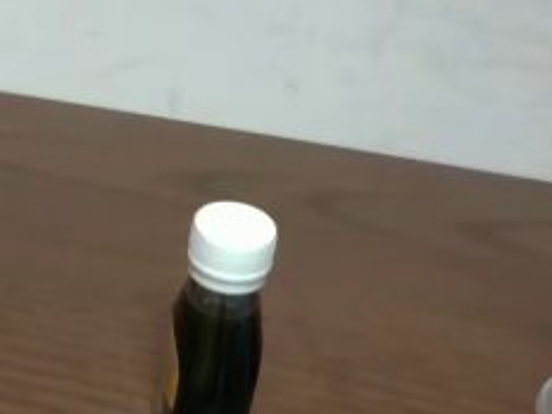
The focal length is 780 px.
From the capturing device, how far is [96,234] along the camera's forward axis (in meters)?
0.46

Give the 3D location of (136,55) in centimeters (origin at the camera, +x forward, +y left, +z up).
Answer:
(59.7, 10.9, 11.6)

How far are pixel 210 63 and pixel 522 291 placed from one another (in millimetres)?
282

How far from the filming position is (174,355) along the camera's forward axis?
281 mm

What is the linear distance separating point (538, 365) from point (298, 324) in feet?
0.42

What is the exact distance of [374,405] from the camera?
0.37 m

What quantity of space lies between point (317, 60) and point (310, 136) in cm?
6.2

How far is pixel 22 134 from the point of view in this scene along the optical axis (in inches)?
21.77

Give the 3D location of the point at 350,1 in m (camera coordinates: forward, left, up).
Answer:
(0.577, -0.052, 0.148)

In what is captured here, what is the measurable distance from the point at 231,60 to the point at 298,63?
0.05m

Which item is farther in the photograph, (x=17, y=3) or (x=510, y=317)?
(x=17, y=3)

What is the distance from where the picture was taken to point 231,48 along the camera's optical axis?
1.951 feet

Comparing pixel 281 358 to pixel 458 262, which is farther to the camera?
pixel 458 262

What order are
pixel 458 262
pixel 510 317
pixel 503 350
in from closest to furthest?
pixel 503 350
pixel 510 317
pixel 458 262

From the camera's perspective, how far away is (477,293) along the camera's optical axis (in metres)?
0.47

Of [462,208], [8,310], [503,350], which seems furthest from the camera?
[462,208]

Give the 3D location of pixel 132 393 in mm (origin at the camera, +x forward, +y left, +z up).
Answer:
(342, 66, -85)

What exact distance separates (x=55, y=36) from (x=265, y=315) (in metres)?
0.31

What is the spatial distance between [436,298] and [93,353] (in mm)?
207

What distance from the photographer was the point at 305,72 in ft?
1.98

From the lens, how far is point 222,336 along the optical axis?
10.61 inches

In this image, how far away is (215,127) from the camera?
625 millimetres

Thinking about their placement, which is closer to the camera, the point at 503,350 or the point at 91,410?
the point at 91,410
